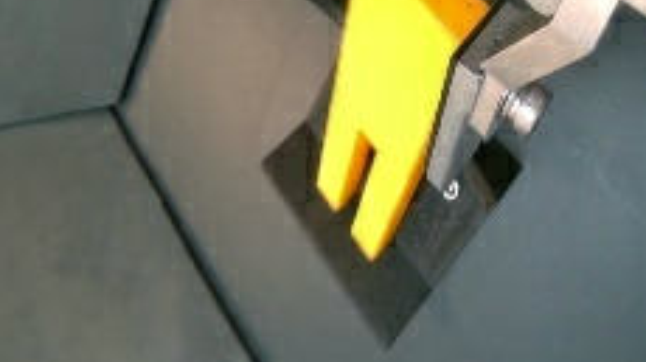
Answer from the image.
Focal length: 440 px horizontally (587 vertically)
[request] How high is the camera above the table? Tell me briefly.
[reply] It's 10.4 inches up.
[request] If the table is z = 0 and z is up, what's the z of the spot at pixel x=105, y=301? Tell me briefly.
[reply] Its height is 2.3 inches.
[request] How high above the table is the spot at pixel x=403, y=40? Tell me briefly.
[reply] Its height is 4.0 inches.
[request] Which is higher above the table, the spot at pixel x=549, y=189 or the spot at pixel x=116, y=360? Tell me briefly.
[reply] It's the spot at pixel x=116, y=360.
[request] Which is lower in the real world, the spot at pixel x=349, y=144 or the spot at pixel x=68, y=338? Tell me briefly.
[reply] The spot at pixel x=349, y=144 is lower.
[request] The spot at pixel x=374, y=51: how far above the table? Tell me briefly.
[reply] It's 3.6 inches up.
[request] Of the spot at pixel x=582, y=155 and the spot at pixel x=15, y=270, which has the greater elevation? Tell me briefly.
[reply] The spot at pixel x=15, y=270 is higher.
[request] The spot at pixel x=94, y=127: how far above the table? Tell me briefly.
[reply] It's 0.7 inches up.
